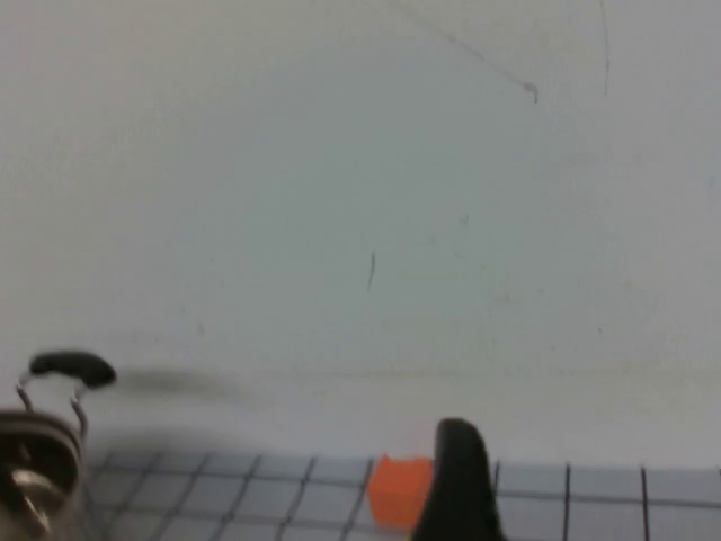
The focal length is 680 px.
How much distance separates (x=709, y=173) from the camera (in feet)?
1.163

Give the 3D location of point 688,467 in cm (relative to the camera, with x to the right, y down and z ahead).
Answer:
(21.8, 12.0, 45.4)

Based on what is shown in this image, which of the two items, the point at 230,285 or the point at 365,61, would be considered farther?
the point at 230,285

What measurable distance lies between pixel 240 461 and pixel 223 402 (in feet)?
0.174

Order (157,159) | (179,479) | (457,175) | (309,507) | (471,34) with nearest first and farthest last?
1. (471,34)
2. (457,175)
3. (157,159)
4. (309,507)
5. (179,479)

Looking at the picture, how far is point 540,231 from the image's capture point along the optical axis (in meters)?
0.393

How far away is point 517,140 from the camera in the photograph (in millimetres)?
370

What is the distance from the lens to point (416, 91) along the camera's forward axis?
14.60 inches

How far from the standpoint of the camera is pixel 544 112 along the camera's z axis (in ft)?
1.177

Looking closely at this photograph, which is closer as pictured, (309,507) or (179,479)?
(309,507)

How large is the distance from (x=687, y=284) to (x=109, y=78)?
36.0 centimetres

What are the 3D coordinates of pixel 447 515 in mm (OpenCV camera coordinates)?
(11, 29, 86)

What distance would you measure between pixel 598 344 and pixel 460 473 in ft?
1.158

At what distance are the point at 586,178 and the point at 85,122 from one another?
308 mm

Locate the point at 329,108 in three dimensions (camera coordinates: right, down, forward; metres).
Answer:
(-0.016, -0.100, 0.389)

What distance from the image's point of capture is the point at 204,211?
0.447 metres

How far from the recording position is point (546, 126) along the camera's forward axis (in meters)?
0.362

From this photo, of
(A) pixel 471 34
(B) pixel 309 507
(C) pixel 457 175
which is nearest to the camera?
(A) pixel 471 34

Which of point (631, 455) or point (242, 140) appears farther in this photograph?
point (631, 455)

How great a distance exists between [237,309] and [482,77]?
231mm

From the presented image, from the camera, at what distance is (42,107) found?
1.450 feet

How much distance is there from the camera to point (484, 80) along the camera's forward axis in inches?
14.11

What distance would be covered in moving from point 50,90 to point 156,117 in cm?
7.4
